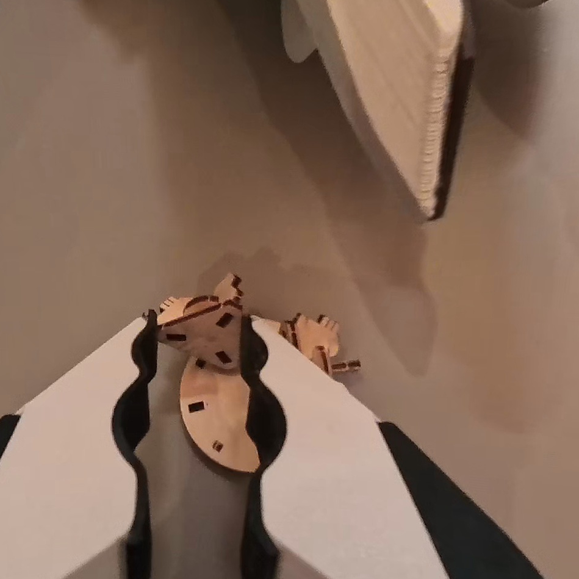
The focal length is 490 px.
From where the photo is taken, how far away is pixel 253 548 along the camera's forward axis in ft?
0.237

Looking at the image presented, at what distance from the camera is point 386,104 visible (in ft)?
0.272

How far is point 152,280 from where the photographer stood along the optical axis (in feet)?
0.625

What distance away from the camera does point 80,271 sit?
199 mm

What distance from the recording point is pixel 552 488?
0.482 feet

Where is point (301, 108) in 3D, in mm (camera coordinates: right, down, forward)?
(0, -63, 192)

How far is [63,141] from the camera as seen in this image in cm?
21.6

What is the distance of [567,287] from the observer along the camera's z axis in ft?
0.521

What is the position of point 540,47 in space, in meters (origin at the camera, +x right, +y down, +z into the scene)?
(0.070, -0.069, 0.177)

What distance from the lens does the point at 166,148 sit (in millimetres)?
202

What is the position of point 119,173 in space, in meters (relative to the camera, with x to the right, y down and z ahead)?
(-0.074, -0.047, 0.205)

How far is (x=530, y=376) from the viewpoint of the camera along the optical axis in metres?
0.155
